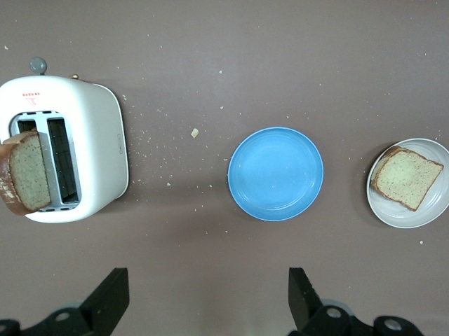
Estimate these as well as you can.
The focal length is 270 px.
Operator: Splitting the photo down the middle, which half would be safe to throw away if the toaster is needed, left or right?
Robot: right
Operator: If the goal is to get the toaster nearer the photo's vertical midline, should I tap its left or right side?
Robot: left
